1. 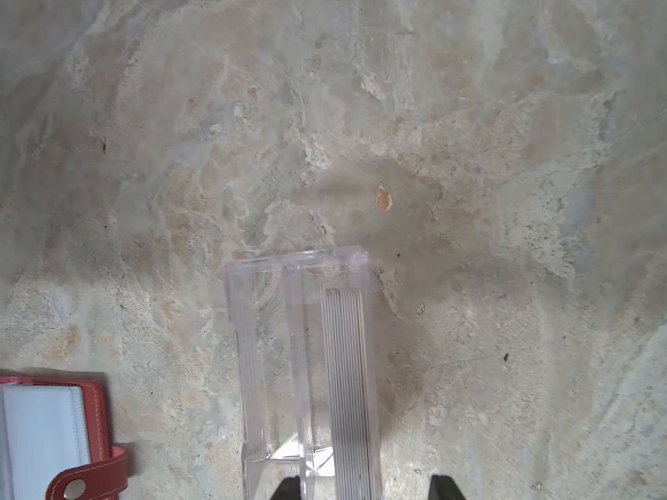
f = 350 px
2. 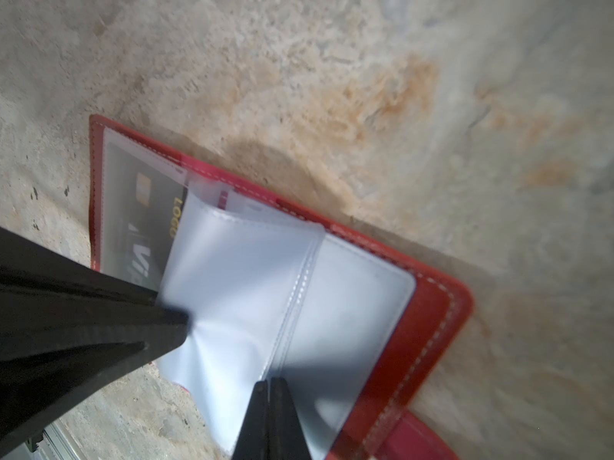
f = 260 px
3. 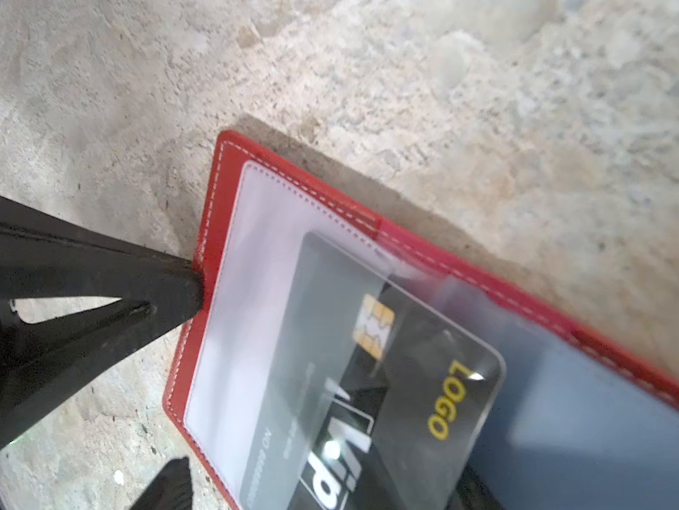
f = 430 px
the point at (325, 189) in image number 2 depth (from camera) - 3.2 inches
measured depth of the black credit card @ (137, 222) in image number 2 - 4.6 inches
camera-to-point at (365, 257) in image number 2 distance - 3.1 inches
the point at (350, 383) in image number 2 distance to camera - 3.3 inches
